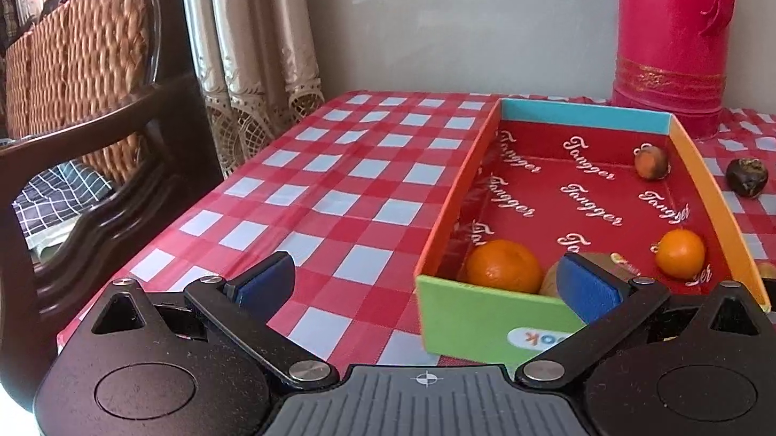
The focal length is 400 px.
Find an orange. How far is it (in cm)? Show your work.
Position in the image: (500, 263)
Edge pixels: (467, 258), (542, 272)
Size in pixels = √((542 − 467)² + (272 − 258)²) = 76 px
True size ≈ 4.1 cm
Distance from the camera = focal length × true size ÷ size in pixels = 400 × 4.1 ÷ 76 = 21.6 cm
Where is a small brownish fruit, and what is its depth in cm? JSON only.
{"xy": [746, 174], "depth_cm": 27.5}
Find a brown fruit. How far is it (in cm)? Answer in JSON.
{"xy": [651, 160], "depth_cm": 30.9}
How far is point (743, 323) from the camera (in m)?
0.067
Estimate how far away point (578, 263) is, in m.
0.123
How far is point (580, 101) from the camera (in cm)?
49.7
